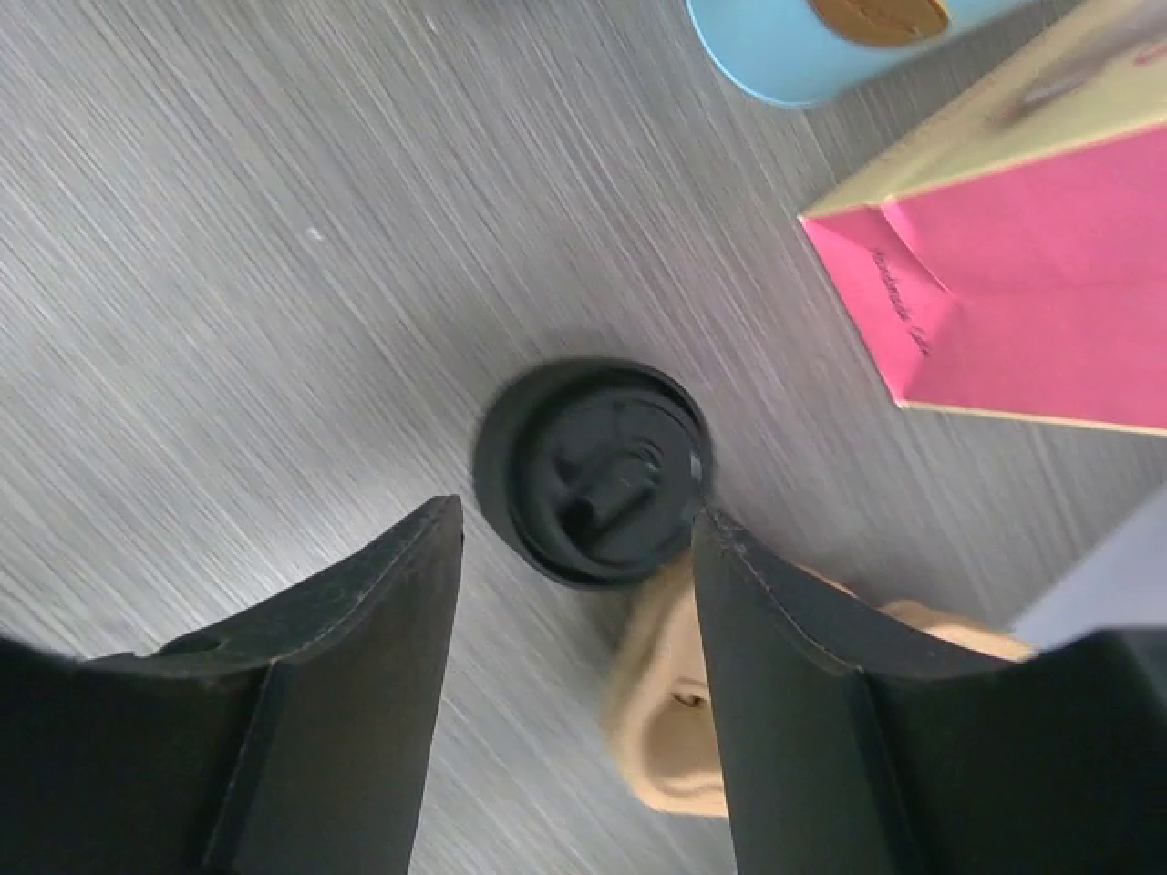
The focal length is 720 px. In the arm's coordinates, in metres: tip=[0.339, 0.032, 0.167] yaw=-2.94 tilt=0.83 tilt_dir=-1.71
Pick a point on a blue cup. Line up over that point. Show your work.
Blue cup: at (775, 50)
Spot straight below the gripper: (449, 441)
Gap right in the image ≈ 0.119 m
Gap up in the image ≈ 0.153 m
Image right, in the arm's axes = (cos(yaw), sin(yaw)) = (cos(-2.94), sin(-2.94)) = (-0.980, -0.200)
Image up, in the arm's axes = (-sin(yaw), cos(yaw)) = (0.200, -0.980)
Move = gap right * image right + gap up * image up = 0.119 * (-0.980, -0.200) + 0.153 * (0.200, -0.980) = (-0.086, -0.174) m
Goal = tip + move = (0.339, 0.032) + (-0.086, -0.174) = (0.253, -0.142) m
Distance to move = sqrt((-0.086)^2 + (-0.174)^2) = 0.194 m
Lined up before moving (within 0.02 m)? 0.194 >= 0.02, so no
